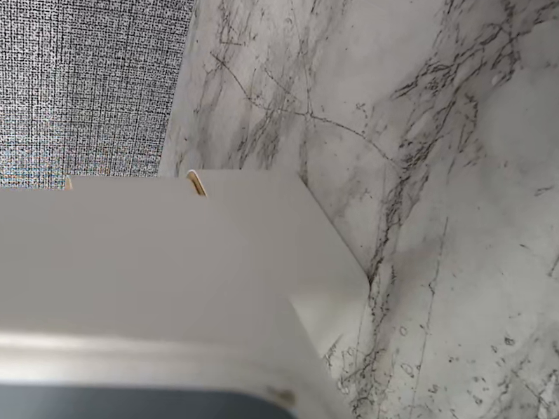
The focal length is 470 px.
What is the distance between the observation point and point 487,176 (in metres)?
0.28

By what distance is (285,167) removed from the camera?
0.43 meters

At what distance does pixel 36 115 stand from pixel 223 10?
28.8 centimetres

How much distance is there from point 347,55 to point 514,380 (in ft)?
0.71

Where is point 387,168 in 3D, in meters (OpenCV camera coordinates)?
(0.065, -0.024, 0.334)

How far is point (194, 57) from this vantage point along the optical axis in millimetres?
569

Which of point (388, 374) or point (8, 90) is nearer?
point (388, 374)

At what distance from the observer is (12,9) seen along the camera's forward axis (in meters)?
0.51

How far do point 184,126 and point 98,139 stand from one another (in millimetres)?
146

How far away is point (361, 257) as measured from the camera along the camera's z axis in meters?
0.35

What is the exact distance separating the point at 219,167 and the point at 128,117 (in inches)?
8.30

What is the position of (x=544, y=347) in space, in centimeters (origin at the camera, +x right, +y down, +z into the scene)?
(12.0, 6.2, 25.8)

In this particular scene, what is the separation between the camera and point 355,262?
0.35m

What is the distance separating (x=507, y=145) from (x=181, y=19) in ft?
1.51

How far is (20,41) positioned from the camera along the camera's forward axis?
531 millimetres

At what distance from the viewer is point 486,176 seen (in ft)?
0.92

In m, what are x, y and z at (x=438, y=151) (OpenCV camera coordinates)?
(0.086, -0.030, 0.302)

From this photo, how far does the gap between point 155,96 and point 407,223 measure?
1.475 feet

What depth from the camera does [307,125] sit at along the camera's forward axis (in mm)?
400
